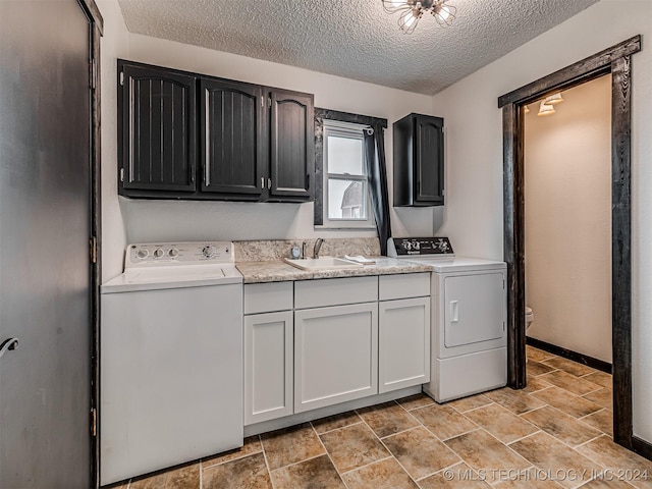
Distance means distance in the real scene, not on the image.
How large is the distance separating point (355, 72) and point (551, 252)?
2.49 m

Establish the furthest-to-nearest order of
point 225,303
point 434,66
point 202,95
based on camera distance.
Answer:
point 434,66
point 202,95
point 225,303

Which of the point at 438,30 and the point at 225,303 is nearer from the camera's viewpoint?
the point at 225,303

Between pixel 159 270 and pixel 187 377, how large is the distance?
74cm

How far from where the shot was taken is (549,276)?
3.12 meters

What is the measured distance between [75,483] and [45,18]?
170 cm

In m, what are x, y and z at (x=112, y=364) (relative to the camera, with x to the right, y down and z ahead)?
(-0.99, 0.55, 1.48)

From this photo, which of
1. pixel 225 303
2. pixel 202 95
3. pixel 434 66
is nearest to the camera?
pixel 225 303

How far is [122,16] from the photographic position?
6.61ft

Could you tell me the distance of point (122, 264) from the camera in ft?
6.52

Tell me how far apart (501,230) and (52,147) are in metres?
2.72

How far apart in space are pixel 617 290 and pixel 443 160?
1660 mm

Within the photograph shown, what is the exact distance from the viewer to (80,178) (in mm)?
1346

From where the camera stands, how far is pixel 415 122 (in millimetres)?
2756

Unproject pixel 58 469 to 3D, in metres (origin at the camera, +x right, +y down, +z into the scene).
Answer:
(-0.94, 0.79, 1.12)

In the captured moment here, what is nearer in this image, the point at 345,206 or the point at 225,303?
the point at 225,303

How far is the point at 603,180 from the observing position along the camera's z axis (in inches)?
104

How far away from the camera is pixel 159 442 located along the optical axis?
1.56 meters

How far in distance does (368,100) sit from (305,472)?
9.37 ft

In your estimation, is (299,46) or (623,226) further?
(299,46)

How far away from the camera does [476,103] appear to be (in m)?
2.72

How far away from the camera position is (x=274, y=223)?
2605mm

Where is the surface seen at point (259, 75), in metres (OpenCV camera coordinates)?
(-0.53, -1.35, 2.56)
